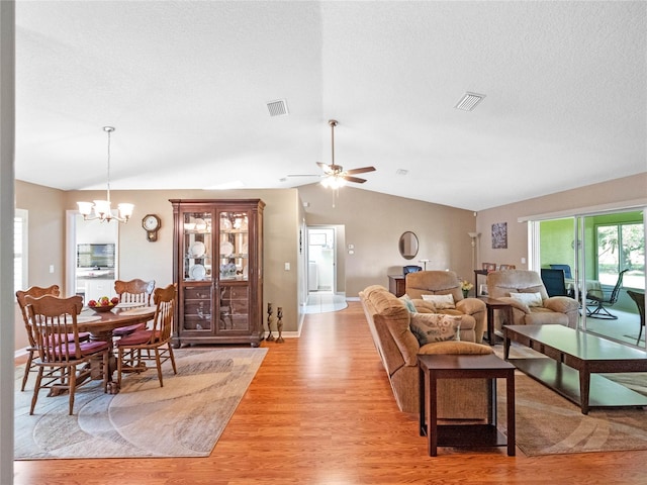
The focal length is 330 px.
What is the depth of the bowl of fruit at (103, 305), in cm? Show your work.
Edge pixels: (87, 305), (118, 303)
True span: about 31.0 cm
Span in pixels = sqrt((118 - 87)^2 + (305 - 303)^2) = 31 px
Distance = focal length * true span / span in pixels = 330 * 31.0 / 31 = 330.0 cm
